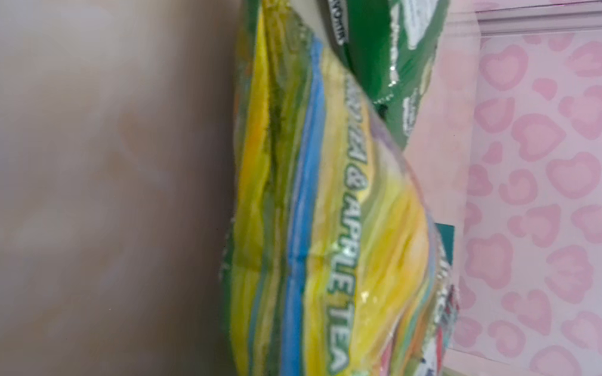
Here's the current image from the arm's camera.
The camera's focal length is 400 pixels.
- What's nearer the camera in this picture, point (537,37) or point (333,71)?
1) point (333,71)
2) point (537,37)
- 1
- camera to point (83,229) distance pls
1) 4.3 cm
2) 6.9 cm
- 2
- Which is farther from the spot the photo was taken from, point (598,341) or point (138,169)?
1) point (598,341)
2) point (138,169)
- 1
- distance from camera to point (111,73)?
1) 28.2 cm
2) 11.1 cm
3) 7.0 cm
4) 17.7 cm
- 3
